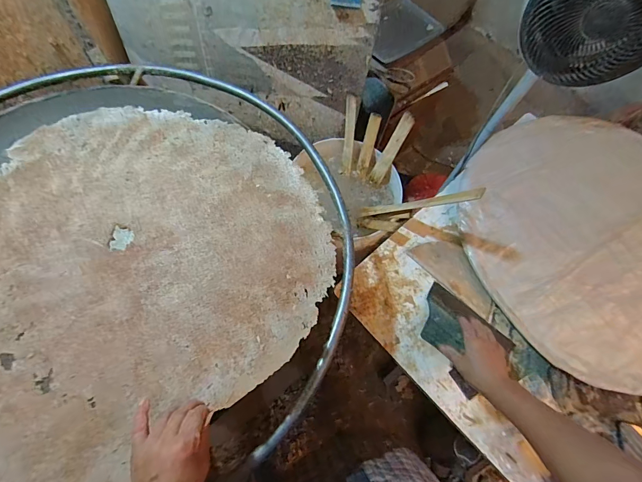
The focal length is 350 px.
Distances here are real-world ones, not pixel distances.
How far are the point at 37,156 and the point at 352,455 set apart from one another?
0.811 metres

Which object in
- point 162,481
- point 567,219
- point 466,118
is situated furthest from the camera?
point 466,118

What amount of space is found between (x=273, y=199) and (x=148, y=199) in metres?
0.208

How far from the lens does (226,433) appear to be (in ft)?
4.051

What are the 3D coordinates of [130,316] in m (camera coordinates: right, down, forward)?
(-0.274, 0.109, 0.498)

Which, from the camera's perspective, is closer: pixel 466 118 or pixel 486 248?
pixel 486 248

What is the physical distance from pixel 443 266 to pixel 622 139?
62.1 cm

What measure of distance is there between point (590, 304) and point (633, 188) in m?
0.359

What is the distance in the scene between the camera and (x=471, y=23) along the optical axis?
2180 millimetres

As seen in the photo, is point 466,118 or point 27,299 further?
point 466,118

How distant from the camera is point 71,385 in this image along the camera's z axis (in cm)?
46.1

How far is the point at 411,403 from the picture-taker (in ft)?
4.133

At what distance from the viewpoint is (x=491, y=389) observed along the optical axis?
1.751ft

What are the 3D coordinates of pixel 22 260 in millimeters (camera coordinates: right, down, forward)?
(-447, 30, 519)

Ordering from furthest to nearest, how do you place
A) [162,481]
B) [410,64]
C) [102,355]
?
[410,64] > [102,355] > [162,481]

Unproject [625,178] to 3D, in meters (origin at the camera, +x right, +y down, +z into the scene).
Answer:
(0.779, -0.161, 0.885)

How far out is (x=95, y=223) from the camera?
554mm

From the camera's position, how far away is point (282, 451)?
3.917 ft

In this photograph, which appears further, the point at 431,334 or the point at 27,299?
the point at 431,334

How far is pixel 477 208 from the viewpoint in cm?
81.6

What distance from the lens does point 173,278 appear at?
20.79 inches

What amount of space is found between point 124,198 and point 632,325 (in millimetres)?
1021

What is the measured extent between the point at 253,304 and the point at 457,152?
1.533 meters
